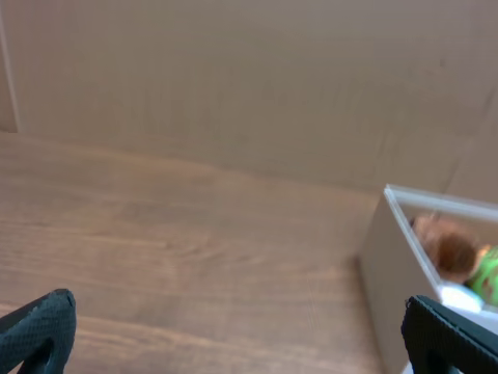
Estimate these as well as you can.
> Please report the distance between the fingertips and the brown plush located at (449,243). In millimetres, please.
296 mm
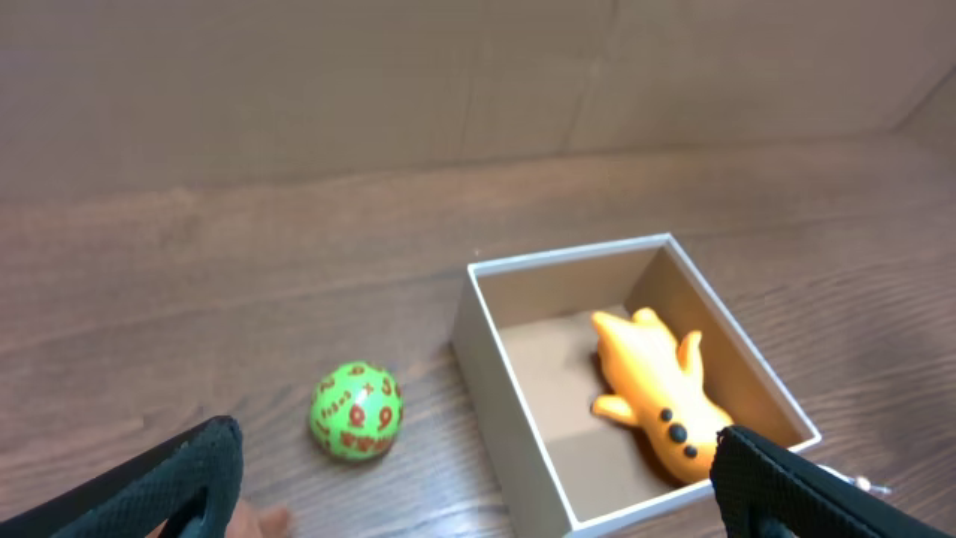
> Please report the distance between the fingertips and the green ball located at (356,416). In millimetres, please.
242 mm
